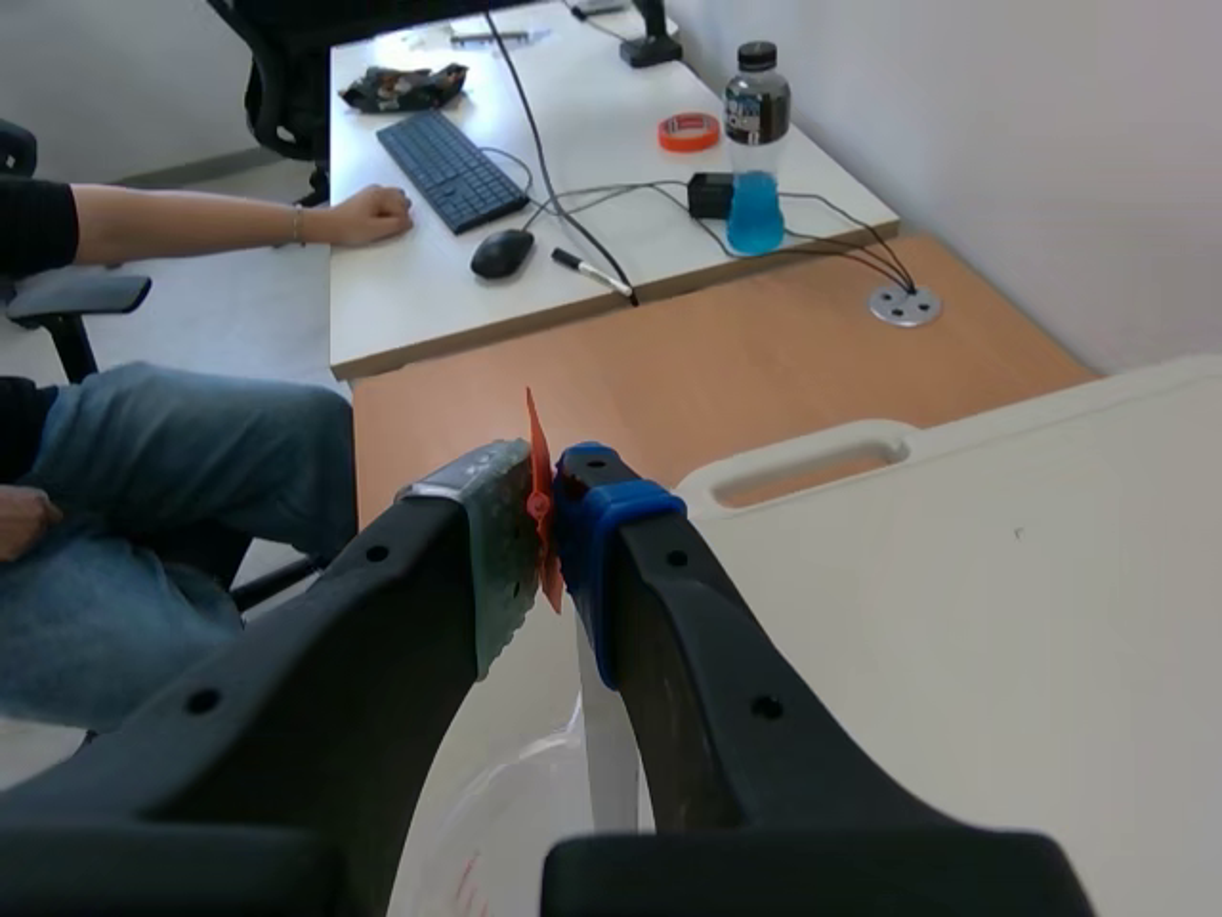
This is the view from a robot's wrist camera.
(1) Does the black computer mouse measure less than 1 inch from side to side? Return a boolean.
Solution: false
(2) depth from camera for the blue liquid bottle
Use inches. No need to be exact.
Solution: 30
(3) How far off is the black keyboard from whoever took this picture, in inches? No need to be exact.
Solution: 42
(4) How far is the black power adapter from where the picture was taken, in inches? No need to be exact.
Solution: 36
